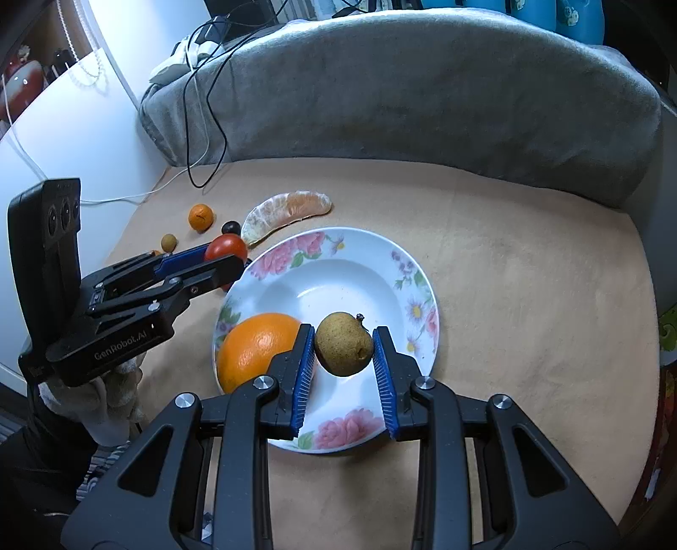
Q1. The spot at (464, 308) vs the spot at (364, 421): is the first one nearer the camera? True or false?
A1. False

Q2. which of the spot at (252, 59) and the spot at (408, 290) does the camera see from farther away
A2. I think the spot at (252, 59).

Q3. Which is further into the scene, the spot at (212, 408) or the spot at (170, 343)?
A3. Farther: the spot at (170, 343)

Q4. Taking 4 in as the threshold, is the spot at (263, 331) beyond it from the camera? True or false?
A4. True

